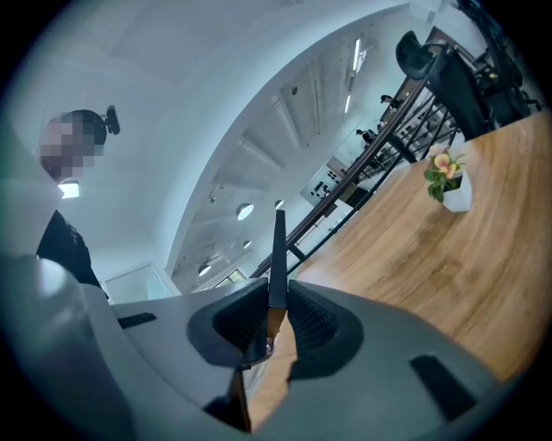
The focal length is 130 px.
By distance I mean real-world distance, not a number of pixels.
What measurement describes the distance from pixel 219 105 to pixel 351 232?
172.3 cm

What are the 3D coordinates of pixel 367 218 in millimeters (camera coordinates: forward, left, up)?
(597, -465, -7)

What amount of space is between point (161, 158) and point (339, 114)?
611.6cm

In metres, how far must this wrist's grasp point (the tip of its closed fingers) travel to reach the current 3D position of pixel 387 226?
0.51

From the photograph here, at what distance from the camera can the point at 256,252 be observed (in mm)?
6525

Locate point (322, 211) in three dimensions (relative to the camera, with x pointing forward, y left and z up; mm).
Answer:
(987, -345, 43)

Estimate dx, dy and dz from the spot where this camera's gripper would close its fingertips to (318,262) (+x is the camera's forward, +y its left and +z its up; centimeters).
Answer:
(63.2, -25.1, -21.9)

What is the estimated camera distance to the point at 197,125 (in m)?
1.19

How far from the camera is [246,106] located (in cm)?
103.3

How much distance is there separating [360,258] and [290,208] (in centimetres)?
583.5

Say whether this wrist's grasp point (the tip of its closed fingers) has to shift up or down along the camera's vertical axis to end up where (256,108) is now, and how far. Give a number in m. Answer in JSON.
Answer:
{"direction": "up", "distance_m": 1.204}

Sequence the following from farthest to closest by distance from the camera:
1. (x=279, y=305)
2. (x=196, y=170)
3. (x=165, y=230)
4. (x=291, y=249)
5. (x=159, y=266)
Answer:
(x=159, y=266)
(x=165, y=230)
(x=196, y=170)
(x=291, y=249)
(x=279, y=305)

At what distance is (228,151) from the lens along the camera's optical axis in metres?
1.32

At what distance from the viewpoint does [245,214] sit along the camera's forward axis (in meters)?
3.10

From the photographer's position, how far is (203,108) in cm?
113.2

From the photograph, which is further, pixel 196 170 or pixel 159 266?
pixel 159 266

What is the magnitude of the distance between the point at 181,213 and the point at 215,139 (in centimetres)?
99.7

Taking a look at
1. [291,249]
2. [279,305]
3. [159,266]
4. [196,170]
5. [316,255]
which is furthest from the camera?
[159,266]

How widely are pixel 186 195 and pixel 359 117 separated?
671.3cm

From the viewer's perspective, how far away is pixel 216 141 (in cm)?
116.2

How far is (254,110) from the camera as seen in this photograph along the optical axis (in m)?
1.13

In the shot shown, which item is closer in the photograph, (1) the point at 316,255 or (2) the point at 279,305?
(2) the point at 279,305

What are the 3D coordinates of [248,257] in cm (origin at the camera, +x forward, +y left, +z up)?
(660.6, 153.2, -216.5)

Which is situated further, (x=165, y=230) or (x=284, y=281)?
(x=165, y=230)

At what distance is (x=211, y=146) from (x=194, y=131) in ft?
1.29

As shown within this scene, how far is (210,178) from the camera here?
4.630ft

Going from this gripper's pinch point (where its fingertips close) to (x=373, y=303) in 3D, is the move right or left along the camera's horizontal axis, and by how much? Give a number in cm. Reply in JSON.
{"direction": "right", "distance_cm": 6.3}
